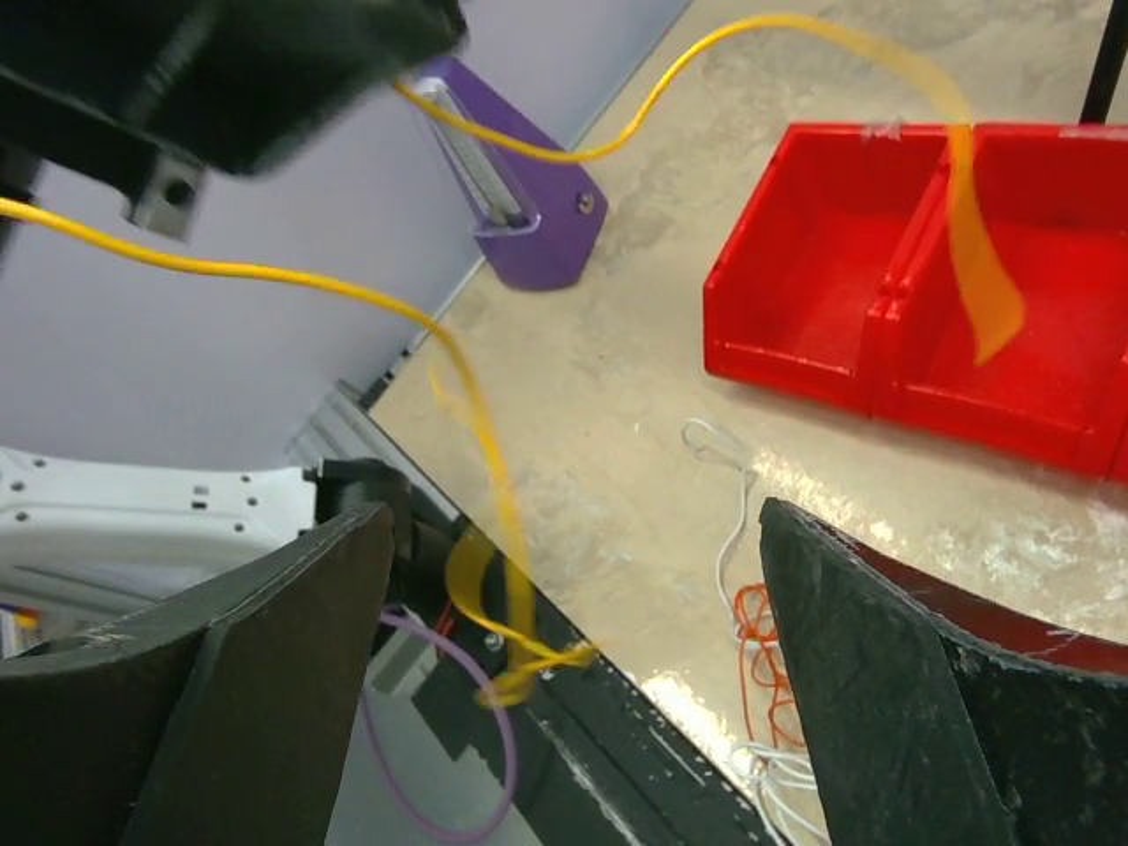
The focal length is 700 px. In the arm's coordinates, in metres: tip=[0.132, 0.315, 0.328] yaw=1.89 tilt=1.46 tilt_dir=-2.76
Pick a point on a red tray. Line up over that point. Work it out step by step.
Red tray: pixel (832, 304)
Where the gripper would land: (868, 727)
Gap right in the picture ≈ 0.039 m (measured parallel to the ground, though from here the point appears left of the landing spot)
Gap up in the picture ≈ 0.279 m
Picture right, in the arm's axes = (cos(yaw), sin(yaw)) = (cos(1.89), sin(1.89)) = (-0.314, 0.949)
Picture up, in the arm's axes = (-sin(yaw), cos(yaw)) = (-0.949, -0.314)
Move = gap right · picture right + gap up · picture up = 0.039 · (-0.314, 0.949) + 0.279 · (-0.949, -0.314) = (-0.277, -0.051) m
New position = tip + move = (0.132, 0.315) + (-0.277, -0.051) = (-0.145, 0.264) m
Length of the move = √((-0.277)² + (-0.051)²) = 0.282 m
Lined up before moving (within 0.02 m)? 0.282 ≥ 0.02, so no
